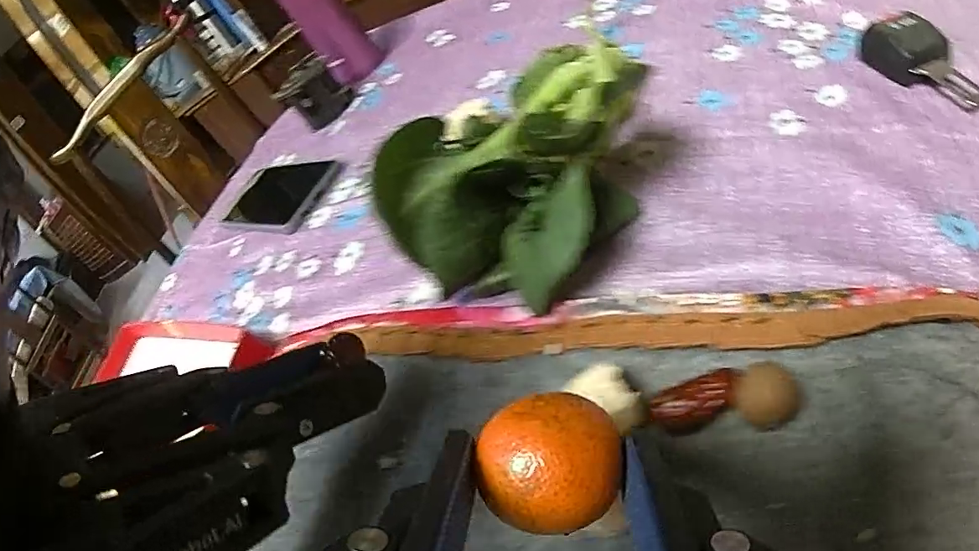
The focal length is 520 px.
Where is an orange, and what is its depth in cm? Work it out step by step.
Pixel: (551, 462)
Opposite edges: (476, 463), (621, 463)
Apparent size = 621 - 476 = 145 px
Real size ≈ 3.2 cm
Distance = focal length * real size / apparent size = 520 * 3.2 / 145 = 11.5 cm
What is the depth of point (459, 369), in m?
0.219
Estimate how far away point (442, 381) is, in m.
0.219
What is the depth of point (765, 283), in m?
0.183
